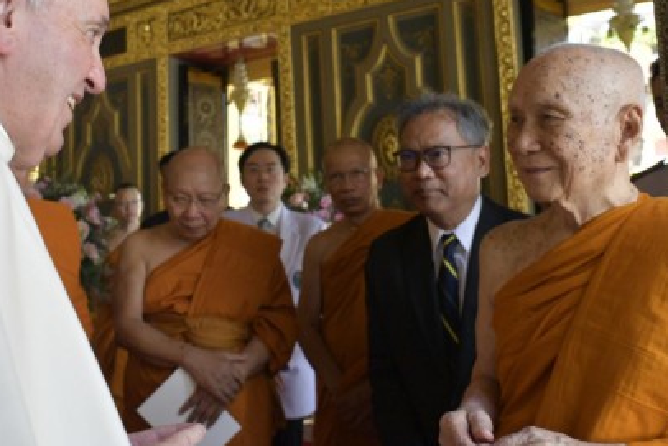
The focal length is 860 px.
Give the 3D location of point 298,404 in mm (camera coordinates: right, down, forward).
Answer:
(-187, 909, 4496)

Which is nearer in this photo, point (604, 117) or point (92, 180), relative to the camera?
point (604, 117)

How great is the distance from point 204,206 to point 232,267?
0.87 ft

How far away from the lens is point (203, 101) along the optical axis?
8105 mm

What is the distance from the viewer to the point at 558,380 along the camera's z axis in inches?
65.9

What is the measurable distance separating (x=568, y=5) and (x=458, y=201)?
13.3 feet

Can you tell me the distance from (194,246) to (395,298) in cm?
113

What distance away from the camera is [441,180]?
263 cm

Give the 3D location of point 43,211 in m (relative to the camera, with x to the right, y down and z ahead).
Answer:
(-1.07, -0.04, 3.12)

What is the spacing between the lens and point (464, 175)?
8.71ft

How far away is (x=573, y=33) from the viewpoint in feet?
20.8

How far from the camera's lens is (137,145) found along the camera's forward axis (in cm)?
808

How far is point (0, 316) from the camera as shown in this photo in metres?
0.76

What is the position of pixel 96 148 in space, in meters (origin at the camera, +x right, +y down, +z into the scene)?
(-2.40, -0.74, 8.54)

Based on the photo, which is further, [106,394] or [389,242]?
[389,242]

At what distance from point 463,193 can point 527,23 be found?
355cm

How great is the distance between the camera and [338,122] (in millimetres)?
6636

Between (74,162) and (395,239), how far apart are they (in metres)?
6.70

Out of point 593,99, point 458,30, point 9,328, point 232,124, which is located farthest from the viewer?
point 232,124

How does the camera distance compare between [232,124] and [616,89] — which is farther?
[232,124]

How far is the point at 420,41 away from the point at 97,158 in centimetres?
385

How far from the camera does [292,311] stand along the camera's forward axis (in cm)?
351

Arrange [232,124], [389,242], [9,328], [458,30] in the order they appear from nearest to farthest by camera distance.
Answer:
[9,328] → [389,242] → [458,30] → [232,124]
